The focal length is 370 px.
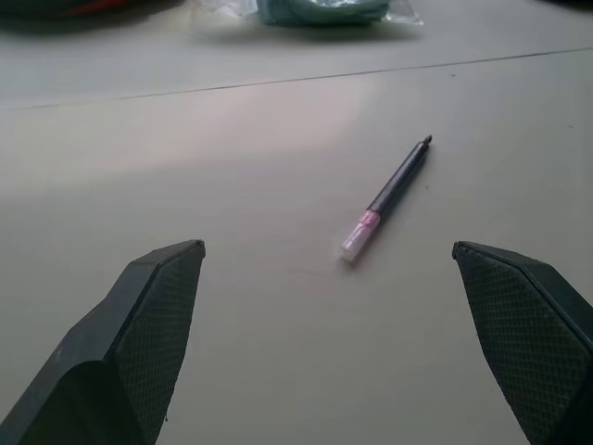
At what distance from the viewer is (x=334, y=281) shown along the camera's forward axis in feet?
0.552

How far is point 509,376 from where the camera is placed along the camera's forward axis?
76mm

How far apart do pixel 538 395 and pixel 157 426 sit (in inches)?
2.85

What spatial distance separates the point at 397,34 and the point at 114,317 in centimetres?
38.7

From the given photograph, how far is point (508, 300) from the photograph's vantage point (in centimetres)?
7.8

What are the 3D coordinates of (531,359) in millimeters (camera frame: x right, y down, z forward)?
(45, 26, 70)

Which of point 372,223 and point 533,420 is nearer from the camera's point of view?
point 533,420

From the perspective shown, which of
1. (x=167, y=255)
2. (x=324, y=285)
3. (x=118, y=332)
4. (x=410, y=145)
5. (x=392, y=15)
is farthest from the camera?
(x=392, y=15)

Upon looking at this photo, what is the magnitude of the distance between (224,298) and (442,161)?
15.9cm

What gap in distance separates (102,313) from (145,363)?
0.47 inches

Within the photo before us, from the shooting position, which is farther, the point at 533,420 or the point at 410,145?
the point at 410,145

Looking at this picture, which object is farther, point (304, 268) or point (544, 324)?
point (304, 268)

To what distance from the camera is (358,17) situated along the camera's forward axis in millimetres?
351

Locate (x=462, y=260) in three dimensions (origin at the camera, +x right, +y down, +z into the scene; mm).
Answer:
(44, 10, 97)

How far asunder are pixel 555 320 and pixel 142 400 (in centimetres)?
7.4

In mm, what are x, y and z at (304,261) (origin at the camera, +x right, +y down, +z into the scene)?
(4, 18, 175)

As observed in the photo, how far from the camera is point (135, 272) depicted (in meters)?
0.072

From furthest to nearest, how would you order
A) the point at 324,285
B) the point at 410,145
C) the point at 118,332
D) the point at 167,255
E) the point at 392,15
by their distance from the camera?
the point at 392,15
the point at 410,145
the point at 324,285
the point at 167,255
the point at 118,332

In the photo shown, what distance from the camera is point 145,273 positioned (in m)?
0.072

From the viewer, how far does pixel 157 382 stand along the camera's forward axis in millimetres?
69

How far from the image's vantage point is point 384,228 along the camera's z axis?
19.4 centimetres

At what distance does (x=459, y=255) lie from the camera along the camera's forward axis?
98 mm
